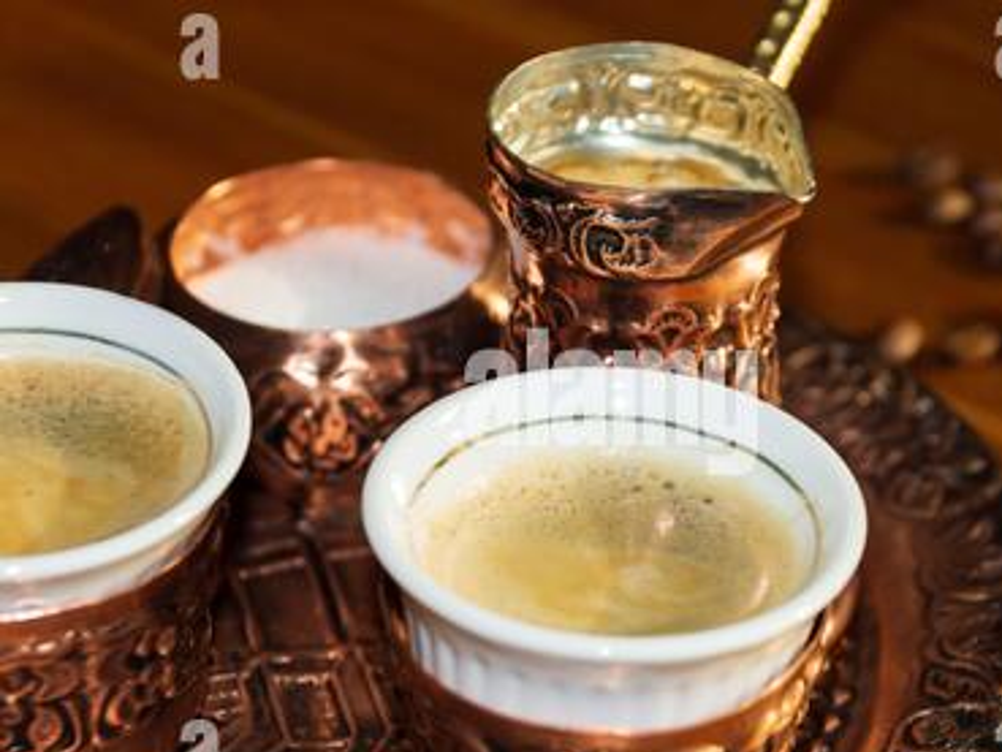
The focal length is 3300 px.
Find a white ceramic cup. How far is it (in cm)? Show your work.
Position in the image: (612, 661)
Edge pixels: (373, 541), (862, 547)
Size in the image = √((862 − 373)² + (547 − 541)²) = 489 px
Physical size ≈ 6.4 cm
Distance from the camera = focal length × physical size / size in the image = 3300 × 6.4 / 489 = 43.2 cm
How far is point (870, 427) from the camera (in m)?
0.546
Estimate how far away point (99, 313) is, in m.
0.467
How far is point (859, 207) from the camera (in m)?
0.623
